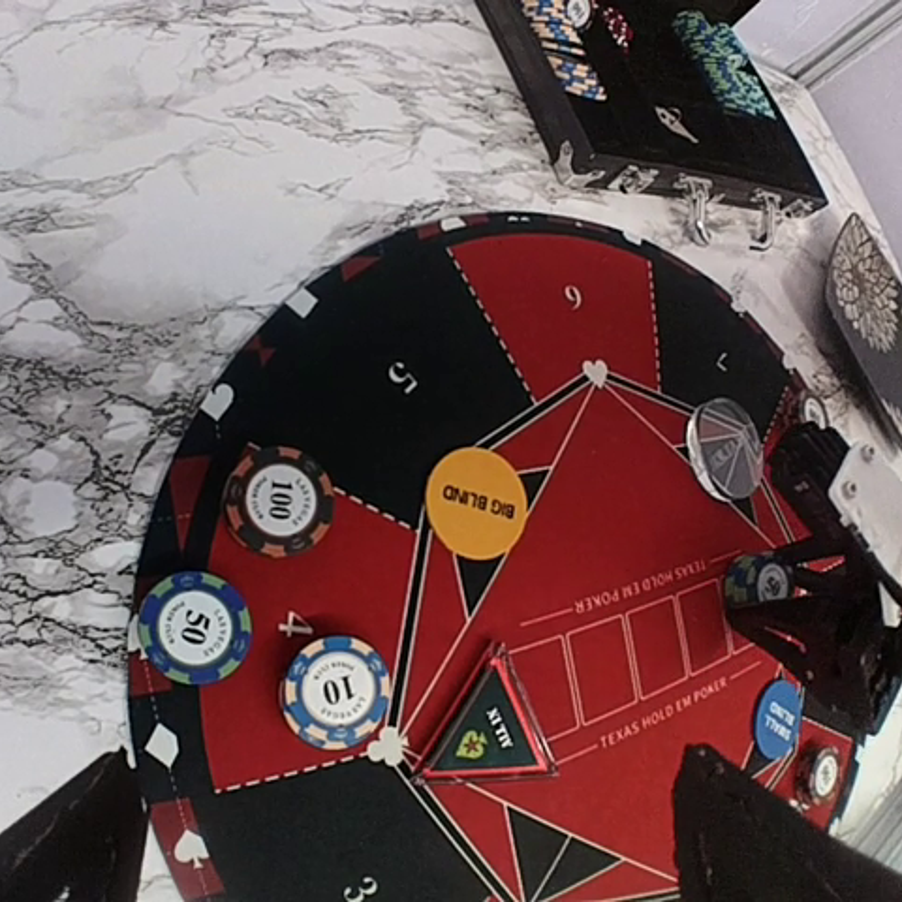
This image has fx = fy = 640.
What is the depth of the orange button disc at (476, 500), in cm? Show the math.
Actual size ≈ 4.9 cm
Edge pixels: (476, 448), (476, 560)
Apparent size = 560 − 448 = 112 px
Distance = focal length × actual size ÷ apparent size = 640 × 4.9 ÷ 112 = 28.0 cm
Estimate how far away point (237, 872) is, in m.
0.204
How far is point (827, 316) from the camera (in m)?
0.439
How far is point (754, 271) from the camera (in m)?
0.408
